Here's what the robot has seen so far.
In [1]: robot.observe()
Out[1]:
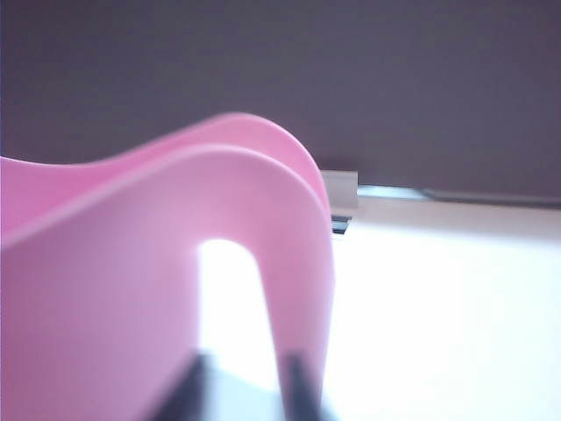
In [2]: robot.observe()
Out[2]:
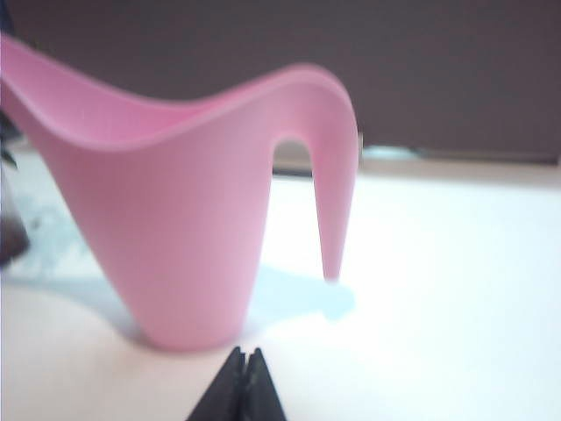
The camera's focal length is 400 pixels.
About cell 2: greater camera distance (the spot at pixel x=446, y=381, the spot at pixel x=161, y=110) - The spot at pixel x=161, y=110
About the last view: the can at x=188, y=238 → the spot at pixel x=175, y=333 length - 0.100 m
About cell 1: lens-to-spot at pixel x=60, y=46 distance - 0.701 m
